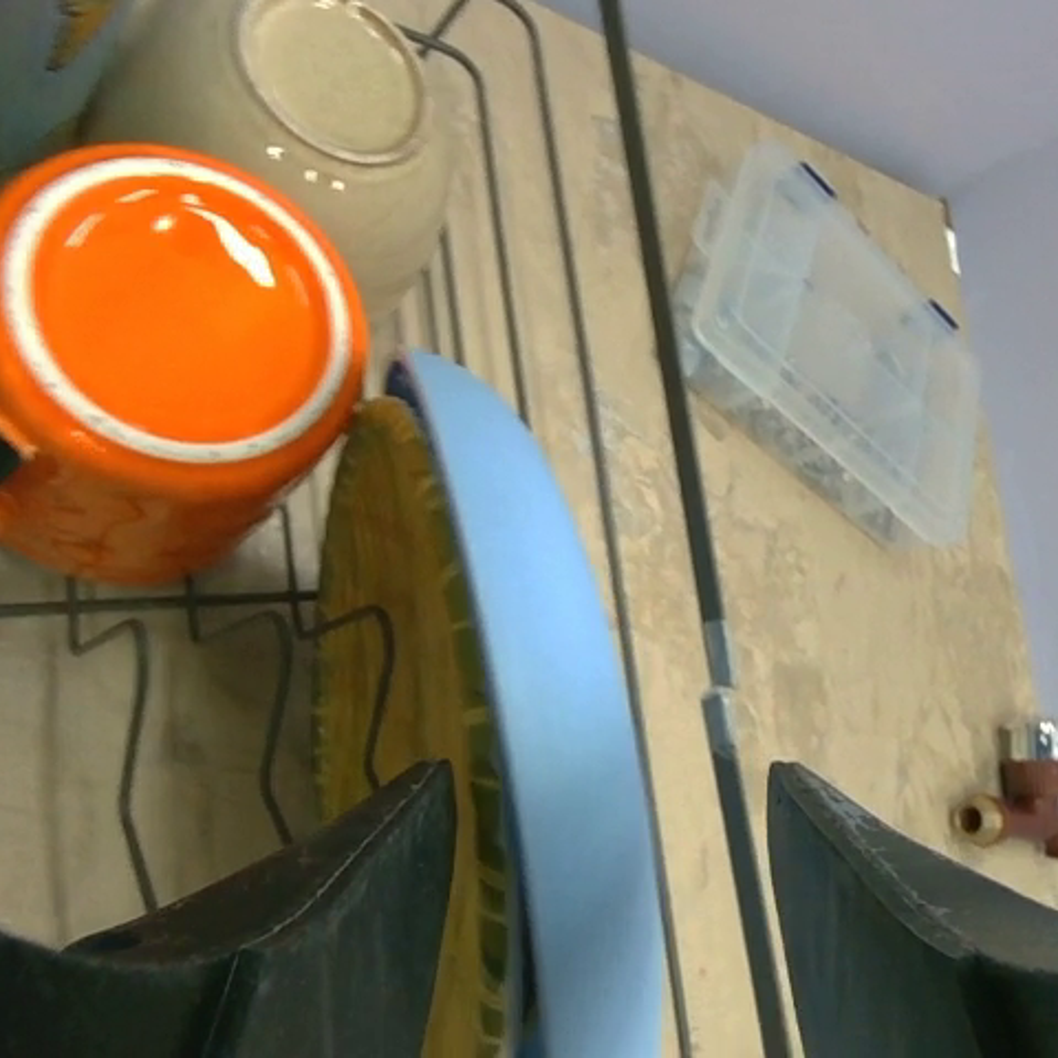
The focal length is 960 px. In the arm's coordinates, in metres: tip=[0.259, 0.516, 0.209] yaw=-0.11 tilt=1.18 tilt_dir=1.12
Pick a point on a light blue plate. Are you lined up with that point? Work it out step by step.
Light blue plate: at (552, 662)
Going straight down, the gripper lands at: (582, 780)
Offset right in the image ≈ -0.006 m
Offset up in the image ≈ 0.018 m
Image right, in the arm's axes = (cos(yaw), sin(yaw)) = (cos(-0.11), sin(-0.11)) = (0.994, -0.110)
Image up, in the arm's axes = (-sin(yaw), cos(yaw)) = (0.110, 0.994)
Move = offset right × image right + offset up × image up = -0.006 × (0.994, -0.110) + 0.018 × (0.110, 0.994) = (-0.004, 0.019) m
New position = tip + move = (0.259, 0.516) + (-0.004, 0.019) = (0.255, 0.535) m
Distance to move = √((-0.004)² + 0.019²) = 0.019 m
Lined up (within 0.02 m)? 0.019 < 0.02, so yes
